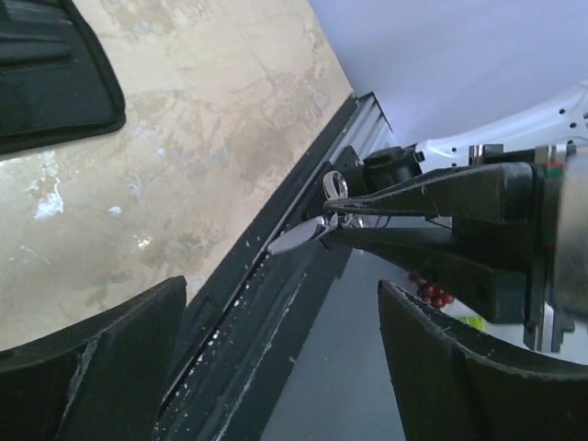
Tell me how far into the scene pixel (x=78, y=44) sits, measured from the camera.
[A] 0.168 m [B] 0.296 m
[B] 0.296 m
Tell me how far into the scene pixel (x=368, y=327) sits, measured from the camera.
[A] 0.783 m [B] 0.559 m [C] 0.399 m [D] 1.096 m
[B] 0.559 m
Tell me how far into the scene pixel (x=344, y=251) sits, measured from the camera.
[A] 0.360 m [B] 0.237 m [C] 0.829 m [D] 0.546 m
[D] 0.546 m
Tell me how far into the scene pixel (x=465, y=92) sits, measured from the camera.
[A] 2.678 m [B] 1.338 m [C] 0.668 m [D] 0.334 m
[C] 0.668 m
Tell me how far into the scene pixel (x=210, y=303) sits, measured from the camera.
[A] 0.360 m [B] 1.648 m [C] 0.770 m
[A] 0.360 m
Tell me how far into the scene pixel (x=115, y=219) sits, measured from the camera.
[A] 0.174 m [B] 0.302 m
[B] 0.302 m
